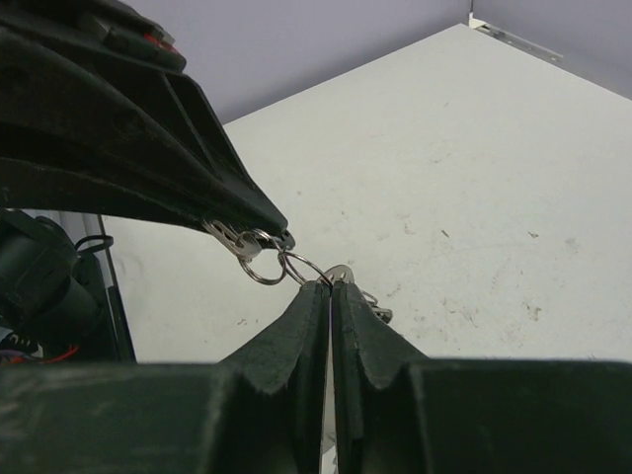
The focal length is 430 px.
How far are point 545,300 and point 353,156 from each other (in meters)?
0.309

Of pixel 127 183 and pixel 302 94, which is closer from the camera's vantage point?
pixel 127 183

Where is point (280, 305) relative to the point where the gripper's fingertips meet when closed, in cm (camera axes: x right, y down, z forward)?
(-4.1, 5.3, 29.9)

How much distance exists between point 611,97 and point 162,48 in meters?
0.646

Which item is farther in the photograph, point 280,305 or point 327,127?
point 327,127

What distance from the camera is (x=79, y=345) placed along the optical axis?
449mm

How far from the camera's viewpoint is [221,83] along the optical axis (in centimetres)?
68.2

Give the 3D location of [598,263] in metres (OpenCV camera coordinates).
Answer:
(0.283, 0.026, 0.412)

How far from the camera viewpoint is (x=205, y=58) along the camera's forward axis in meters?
0.647

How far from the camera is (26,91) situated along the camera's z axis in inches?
4.36

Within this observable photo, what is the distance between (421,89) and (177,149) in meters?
0.603

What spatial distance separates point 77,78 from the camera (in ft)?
0.384

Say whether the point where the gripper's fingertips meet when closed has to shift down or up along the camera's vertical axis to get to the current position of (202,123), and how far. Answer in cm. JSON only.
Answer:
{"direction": "up", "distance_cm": 6.7}

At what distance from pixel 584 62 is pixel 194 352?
0.707m

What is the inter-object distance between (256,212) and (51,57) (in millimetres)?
84

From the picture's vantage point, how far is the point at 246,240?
173mm

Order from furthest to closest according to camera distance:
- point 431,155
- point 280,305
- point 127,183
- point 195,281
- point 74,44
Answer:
1. point 431,155
2. point 195,281
3. point 280,305
4. point 127,183
5. point 74,44

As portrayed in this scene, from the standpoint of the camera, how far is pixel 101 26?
14.1 centimetres

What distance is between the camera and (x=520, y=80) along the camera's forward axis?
0.643 m

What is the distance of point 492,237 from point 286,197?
256 millimetres

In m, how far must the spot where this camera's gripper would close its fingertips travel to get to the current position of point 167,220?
0.065

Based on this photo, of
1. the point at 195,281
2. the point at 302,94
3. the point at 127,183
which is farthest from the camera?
the point at 302,94

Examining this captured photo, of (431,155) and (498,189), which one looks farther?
(431,155)

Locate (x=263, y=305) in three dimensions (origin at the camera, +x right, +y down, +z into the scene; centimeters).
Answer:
(-5.5, 7.2, 45.2)

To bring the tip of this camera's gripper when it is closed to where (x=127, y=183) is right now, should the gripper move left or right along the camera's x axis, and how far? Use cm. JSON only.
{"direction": "left", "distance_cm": 6.8}

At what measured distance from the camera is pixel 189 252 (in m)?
0.524

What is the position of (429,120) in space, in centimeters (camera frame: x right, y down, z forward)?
(16.4, -16.8, 61.4)
